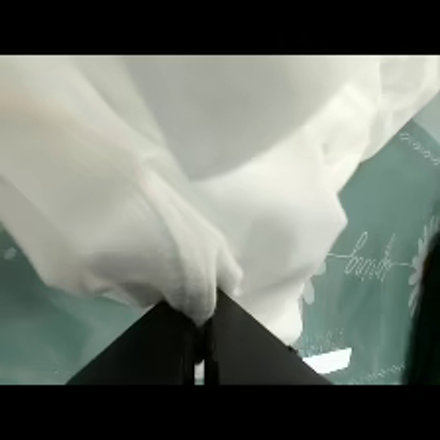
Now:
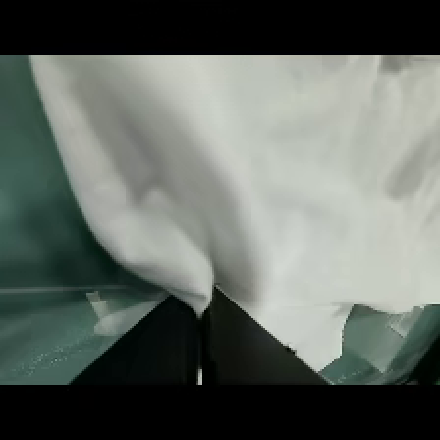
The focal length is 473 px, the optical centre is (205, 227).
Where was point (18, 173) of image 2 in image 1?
out of view
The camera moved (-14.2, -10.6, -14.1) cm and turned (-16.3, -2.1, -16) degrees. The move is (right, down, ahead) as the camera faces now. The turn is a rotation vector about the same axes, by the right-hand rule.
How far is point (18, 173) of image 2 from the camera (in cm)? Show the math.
Same point in image 1: out of view, so can't triangulate
Estimated depth ~ 10.7 cm
